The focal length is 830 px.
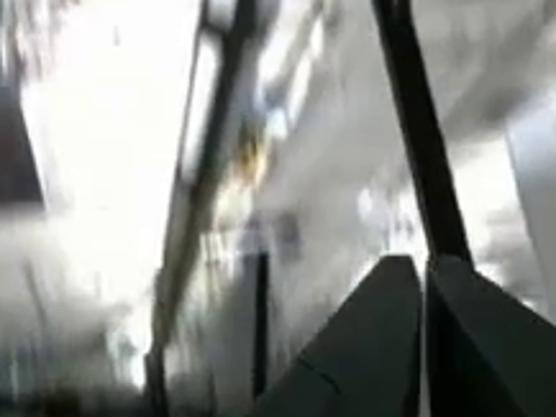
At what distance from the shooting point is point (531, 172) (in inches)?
159.29

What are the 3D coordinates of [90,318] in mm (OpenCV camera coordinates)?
(-1107, 651, 5139)

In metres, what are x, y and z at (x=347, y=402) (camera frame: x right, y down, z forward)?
(0.006, 0.015, 0.067)

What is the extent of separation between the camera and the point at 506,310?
8.5 centimetres

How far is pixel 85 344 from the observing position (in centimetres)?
511.1

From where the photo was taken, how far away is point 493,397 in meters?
0.07

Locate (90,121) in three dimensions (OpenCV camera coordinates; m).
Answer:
(-0.806, -0.384, 3.670)

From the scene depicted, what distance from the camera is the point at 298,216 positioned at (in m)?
4.60

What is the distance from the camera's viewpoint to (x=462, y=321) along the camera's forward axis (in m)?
0.08

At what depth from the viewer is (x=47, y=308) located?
5291mm

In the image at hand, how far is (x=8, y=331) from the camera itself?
5.11 metres

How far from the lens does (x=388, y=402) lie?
67mm

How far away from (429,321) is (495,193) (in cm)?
450.5
